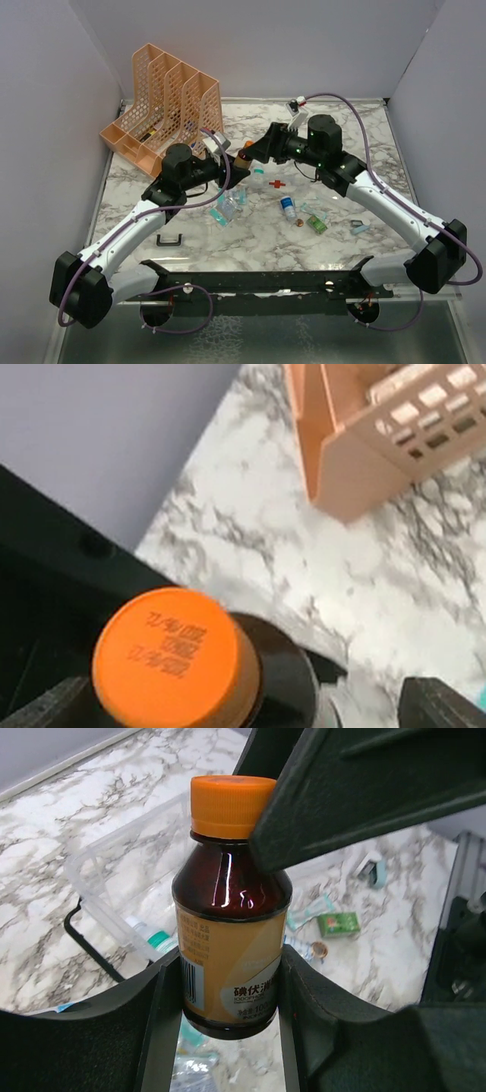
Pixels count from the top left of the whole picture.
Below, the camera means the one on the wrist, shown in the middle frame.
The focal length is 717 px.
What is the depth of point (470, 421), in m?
0.462
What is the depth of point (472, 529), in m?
0.470
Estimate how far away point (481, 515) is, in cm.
46.8
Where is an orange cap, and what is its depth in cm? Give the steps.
Location: (173, 665)
Opposite edges: (124, 726), (231, 618)
Size in pixels = √((231 - 124)² + (726 - 618)²) = 152 px
Physical size ≈ 2.6 cm
Depth = focal length × physical size / size in pixels = 717 × 2.6 / 152 = 12.3 cm
